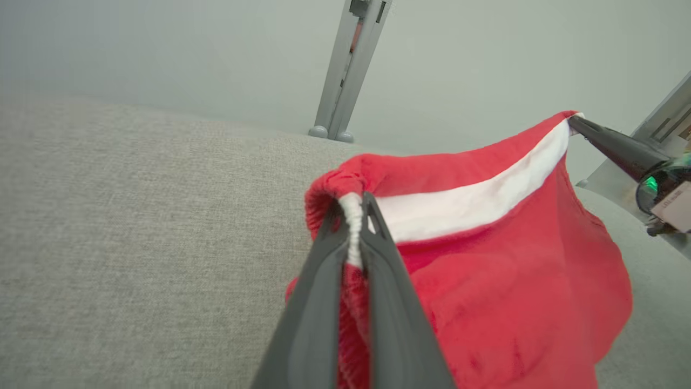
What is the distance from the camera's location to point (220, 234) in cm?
14.6

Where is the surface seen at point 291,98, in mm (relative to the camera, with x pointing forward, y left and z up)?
(525, 110, 176)

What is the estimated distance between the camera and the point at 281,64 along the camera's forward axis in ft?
1.58

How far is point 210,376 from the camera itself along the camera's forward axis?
0.10m

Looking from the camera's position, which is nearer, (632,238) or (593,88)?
(632,238)

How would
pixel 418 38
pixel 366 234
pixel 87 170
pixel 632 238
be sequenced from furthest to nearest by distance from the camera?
pixel 418 38 > pixel 632 238 > pixel 87 170 > pixel 366 234

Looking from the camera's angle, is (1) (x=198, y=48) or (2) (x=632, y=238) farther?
(1) (x=198, y=48)

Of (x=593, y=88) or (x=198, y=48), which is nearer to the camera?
(x=198, y=48)

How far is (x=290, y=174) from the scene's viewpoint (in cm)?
21.1

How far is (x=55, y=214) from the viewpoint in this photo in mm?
125

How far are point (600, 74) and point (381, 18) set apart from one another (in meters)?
0.60

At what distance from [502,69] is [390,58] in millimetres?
267

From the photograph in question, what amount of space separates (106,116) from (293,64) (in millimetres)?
342

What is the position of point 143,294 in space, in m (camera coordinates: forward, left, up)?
(0.111, 0.090, -0.048)

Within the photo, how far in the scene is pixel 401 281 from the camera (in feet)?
0.22

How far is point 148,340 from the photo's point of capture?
0.327ft

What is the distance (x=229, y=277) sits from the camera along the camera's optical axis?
0.13 metres

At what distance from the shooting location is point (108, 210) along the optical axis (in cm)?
13.6

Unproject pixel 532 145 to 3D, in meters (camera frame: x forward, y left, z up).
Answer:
(0.234, -0.169, 0.036)

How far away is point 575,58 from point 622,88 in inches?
9.36

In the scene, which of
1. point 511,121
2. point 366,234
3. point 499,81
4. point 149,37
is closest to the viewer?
point 366,234

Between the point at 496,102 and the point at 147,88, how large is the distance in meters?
0.74

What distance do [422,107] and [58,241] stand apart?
0.61 metres
